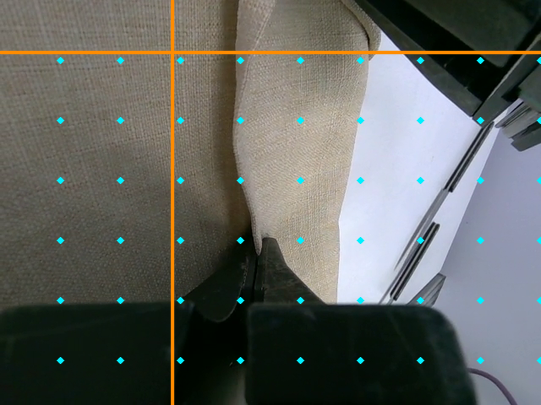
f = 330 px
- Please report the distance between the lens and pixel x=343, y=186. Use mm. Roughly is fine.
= 166
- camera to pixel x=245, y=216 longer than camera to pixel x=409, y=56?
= Yes
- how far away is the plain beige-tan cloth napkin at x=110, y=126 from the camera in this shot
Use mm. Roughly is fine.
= 89
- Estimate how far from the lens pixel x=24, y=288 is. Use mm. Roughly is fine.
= 89
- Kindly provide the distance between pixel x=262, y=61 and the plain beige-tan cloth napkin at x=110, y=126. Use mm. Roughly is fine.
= 55
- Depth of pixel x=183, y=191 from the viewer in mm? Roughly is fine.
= 112
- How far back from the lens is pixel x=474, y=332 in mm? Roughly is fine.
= 639
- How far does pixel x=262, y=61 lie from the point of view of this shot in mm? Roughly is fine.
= 112
